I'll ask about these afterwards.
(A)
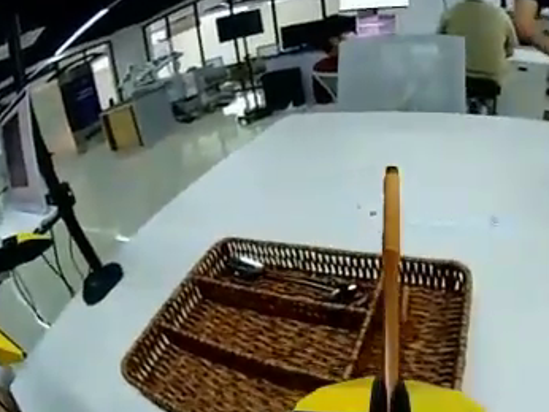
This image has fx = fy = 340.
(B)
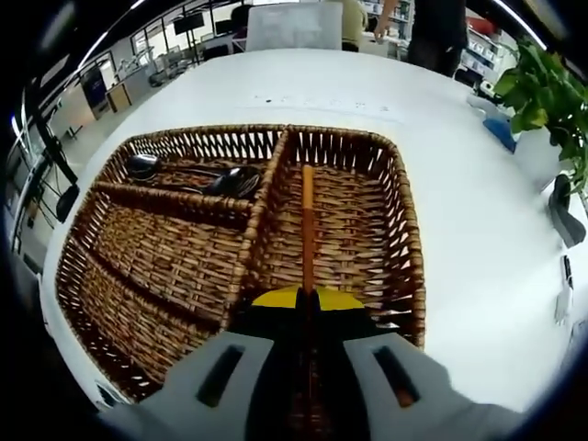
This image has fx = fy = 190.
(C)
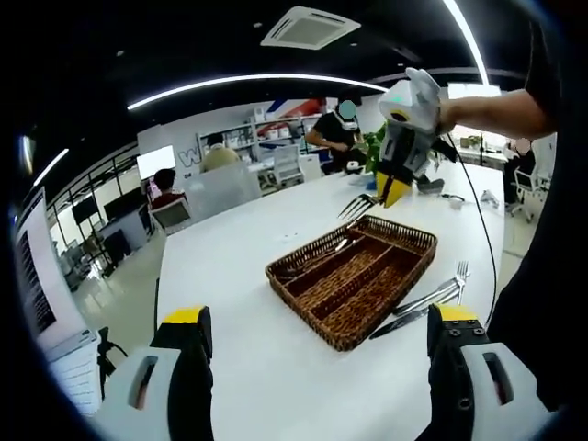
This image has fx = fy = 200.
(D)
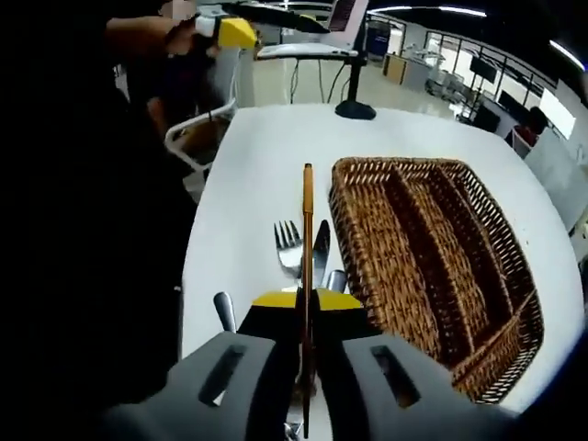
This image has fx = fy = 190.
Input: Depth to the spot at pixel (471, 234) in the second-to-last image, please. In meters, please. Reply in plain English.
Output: Its depth is about 0.45 m.
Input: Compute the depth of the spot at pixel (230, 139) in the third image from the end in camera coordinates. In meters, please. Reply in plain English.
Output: Approximately 0.18 m.
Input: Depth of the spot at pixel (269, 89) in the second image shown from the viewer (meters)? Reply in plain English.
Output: 0.35 m or so.
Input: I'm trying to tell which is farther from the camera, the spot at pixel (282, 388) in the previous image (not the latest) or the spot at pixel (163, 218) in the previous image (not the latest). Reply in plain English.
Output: My answer is the spot at pixel (163, 218) in the previous image (not the latest).
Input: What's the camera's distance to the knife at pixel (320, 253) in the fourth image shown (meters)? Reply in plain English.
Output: I'd estimate 0.20 m.
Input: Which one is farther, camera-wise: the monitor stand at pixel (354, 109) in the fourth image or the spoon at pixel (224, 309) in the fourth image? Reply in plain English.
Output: I'd go with the monitor stand.
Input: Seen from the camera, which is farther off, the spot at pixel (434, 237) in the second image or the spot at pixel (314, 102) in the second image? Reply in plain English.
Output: Probably the spot at pixel (314, 102) in the second image.
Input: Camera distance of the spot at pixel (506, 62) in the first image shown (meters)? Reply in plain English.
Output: That's 1.73 m.
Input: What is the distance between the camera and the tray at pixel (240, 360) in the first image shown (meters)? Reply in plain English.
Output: That's 0.32 m.
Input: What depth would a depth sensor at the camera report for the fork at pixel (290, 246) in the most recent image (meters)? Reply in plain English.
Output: 0.21 m or so.
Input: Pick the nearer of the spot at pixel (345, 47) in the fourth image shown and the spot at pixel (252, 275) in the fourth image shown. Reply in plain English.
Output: That would be the spot at pixel (252, 275) in the fourth image shown.
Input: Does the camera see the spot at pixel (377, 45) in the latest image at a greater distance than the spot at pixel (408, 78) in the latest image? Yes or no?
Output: yes
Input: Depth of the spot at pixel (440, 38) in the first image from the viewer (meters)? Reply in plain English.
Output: Maybe 0.90 m.
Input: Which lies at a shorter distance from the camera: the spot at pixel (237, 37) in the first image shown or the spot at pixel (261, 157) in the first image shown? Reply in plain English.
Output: the spot at pixel (261, 157) in the first image shown
